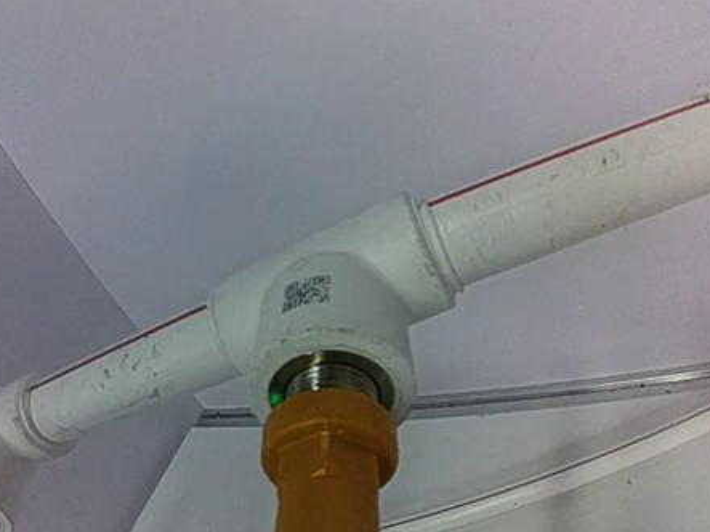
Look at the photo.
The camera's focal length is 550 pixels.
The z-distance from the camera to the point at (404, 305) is 14 centimetres.
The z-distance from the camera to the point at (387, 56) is 44 centimetres.
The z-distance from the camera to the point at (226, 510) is 64 centimetres.
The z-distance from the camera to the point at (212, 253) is 65 centimetres.
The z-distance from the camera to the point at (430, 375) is 66 centimetres.
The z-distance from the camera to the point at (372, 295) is 13 centimetres.
